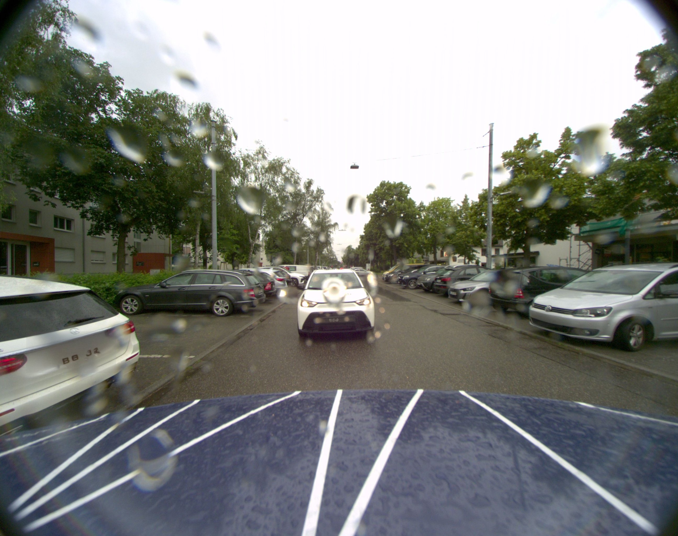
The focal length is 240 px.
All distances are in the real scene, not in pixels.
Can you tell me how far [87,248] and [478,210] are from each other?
119ft

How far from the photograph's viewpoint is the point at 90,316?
2.70 metres

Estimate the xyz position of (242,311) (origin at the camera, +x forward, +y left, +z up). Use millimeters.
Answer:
(7470, 3064, -1279)

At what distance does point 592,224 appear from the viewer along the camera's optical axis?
18048mm

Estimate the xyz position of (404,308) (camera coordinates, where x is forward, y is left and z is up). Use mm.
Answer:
(9945, -2690, -1567)

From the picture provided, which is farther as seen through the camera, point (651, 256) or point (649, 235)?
point (651, 256)

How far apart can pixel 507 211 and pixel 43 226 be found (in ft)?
114

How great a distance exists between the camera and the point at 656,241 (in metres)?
15.4

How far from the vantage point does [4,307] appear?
2145 mm

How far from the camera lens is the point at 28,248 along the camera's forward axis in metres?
15.1

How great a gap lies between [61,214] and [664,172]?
37563 millimetres

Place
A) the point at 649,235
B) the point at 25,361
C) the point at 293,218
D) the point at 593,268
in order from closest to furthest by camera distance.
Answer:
1. the point at 25,361
2. the point at 649,235
3. the point at 593,268
4. the point at 293,218

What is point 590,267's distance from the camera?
20136mm

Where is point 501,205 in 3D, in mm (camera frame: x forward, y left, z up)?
(16843, -11367, 4580)

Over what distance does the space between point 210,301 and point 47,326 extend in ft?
17.4

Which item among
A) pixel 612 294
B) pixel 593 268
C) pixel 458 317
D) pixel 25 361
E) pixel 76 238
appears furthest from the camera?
pixel 76 238

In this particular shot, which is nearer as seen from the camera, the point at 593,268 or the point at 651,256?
the point at 651,256

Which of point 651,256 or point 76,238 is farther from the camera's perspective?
point 76,238

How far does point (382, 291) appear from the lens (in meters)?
16.6

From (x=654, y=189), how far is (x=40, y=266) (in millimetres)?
32776

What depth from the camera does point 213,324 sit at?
7.14 meters

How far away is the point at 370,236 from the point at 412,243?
20.5 feet

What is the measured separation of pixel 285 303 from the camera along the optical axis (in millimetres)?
11290
